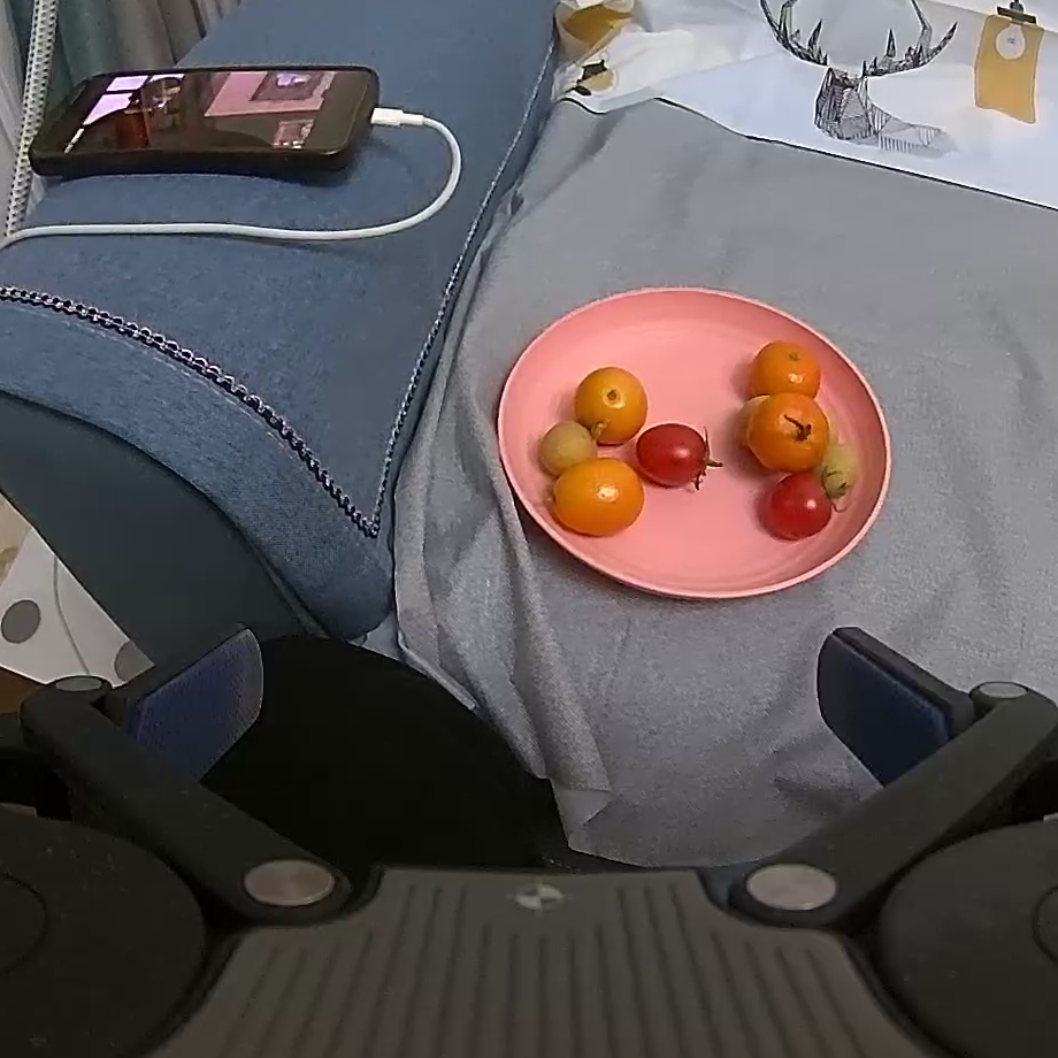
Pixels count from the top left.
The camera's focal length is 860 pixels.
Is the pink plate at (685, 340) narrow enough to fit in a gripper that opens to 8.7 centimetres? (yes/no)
No
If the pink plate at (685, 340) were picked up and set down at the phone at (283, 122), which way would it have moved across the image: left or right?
left
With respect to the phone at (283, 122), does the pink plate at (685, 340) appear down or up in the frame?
down
